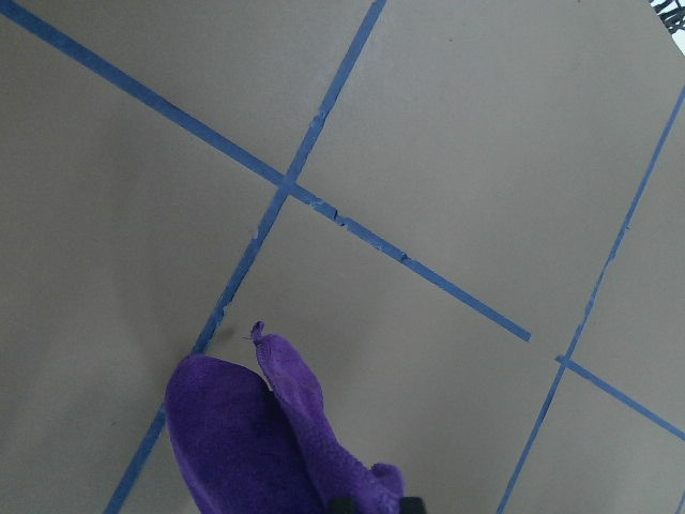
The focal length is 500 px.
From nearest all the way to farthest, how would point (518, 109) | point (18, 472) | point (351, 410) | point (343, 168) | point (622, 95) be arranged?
point (18, 472), point (343, 168), point (351, 410), point (518, 109), point (622, 95)

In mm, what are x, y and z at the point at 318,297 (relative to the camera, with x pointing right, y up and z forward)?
(-20, -30, 404)

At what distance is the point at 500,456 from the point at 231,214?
1.294 feet

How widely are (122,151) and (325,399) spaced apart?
0.816ft

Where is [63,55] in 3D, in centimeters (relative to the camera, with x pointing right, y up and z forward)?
(-16.8, 12.3, 29.8)

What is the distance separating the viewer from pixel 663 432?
69.9 cm

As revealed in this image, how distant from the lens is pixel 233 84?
0.349 m

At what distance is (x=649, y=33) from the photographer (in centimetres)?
56.7

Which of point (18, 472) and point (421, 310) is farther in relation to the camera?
point (421, 310)

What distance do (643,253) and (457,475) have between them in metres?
0.362

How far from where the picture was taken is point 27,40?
0.945 ft

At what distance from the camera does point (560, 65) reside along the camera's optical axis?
0.504m

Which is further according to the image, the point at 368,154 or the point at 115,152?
the point at 368,154

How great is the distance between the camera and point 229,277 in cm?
36.6

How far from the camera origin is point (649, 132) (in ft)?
1.942

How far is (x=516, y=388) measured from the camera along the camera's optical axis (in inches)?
21.15

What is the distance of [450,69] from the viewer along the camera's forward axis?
17.24 inches

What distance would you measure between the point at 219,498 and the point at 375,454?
0.768 feet

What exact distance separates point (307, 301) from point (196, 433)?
0.475ft

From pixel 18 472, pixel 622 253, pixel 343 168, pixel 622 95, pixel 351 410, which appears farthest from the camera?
pixel 622 253

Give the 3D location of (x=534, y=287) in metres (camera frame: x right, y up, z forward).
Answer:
(0.204, -0.029, 0.529)

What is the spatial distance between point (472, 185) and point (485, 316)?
132 millimetres
